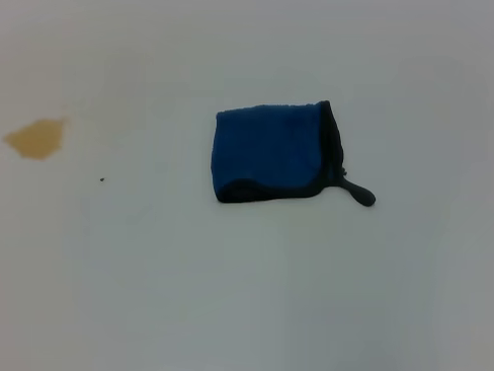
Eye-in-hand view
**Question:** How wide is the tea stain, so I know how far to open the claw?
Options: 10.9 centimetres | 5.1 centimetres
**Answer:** 5.1 centimetres

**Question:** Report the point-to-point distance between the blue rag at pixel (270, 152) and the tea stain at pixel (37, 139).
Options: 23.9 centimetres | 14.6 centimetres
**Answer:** 23.9 centimetres

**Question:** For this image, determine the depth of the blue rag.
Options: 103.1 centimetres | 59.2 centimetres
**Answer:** 59.2 centimetres

